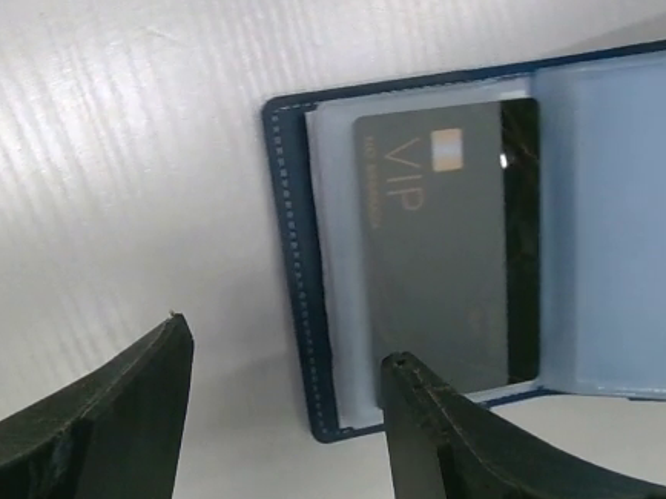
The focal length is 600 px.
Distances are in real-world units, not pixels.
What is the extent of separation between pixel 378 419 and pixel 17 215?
0.120 m

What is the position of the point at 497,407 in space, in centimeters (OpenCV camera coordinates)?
(5.3, 5.1, 19.3)

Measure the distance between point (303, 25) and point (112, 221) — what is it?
75 mm

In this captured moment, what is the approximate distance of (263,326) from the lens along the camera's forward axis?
0.178m

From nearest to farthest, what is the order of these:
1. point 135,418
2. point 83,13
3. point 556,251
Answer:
point 135,418 < point 83,13 < point 556,251

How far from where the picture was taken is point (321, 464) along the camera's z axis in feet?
0.620

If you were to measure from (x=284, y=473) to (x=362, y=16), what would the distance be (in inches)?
5.44

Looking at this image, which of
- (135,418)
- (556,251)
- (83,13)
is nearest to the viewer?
(135,418)

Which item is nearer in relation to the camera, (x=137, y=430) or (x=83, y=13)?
(x=137, y=430)

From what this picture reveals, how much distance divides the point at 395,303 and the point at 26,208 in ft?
0.346

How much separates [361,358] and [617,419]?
0.094 m

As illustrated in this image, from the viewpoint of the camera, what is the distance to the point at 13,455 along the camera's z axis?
77 millimetres

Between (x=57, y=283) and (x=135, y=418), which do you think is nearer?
(x=135, y=418)

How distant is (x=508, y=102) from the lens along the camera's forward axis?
0.165 m

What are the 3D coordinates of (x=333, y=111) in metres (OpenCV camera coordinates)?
(0.000, -0.036, 0.162)

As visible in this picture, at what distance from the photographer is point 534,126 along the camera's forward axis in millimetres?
168

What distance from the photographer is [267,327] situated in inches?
7.01

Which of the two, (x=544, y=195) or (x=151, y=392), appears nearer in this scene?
(x=151, y=392)

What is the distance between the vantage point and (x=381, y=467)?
0.192 metres

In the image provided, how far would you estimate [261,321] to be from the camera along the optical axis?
0.177 meters

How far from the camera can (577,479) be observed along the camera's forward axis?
0.229 ft

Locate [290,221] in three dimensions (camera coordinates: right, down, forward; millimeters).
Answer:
(-12, -8, 170)

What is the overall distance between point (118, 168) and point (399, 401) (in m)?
0.099
